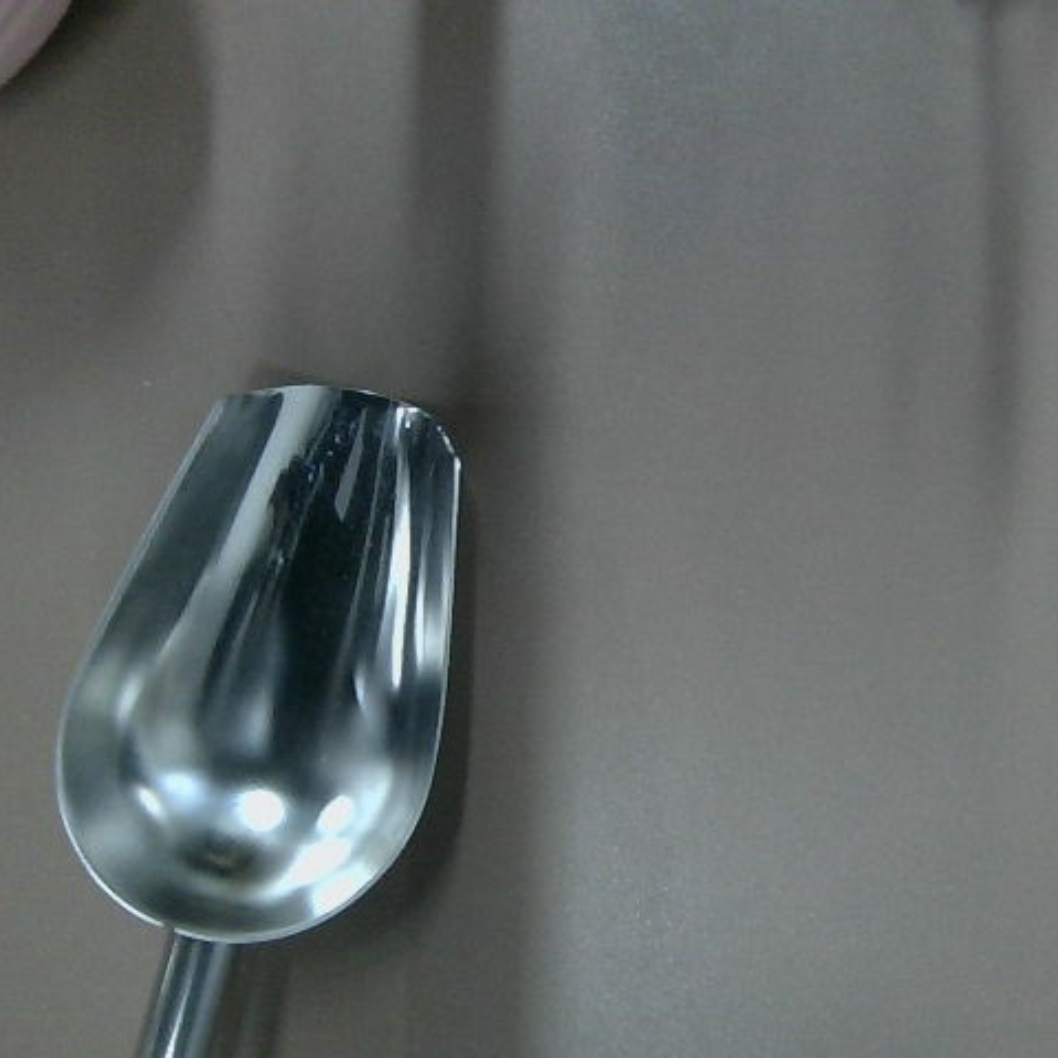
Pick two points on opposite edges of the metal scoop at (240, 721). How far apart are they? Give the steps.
True span ~ 9.4 cm
Edge pixels: (69, 697), (436, 749)
Span in pixels = sqrt((436 - 69)**2 + (749 - 697)**2) = 371 px
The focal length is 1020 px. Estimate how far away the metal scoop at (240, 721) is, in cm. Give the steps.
Depth = focal length * true span / span in pixels = 1020 * 9.4 / 371 = 25.8 cm
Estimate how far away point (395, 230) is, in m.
0.30
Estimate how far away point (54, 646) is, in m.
0.30
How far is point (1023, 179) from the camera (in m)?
0.29
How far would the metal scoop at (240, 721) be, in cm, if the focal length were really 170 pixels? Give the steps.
Depth = focal length * true span / span in pixels = 170 * 9.4 / 371 = 4.3 cm
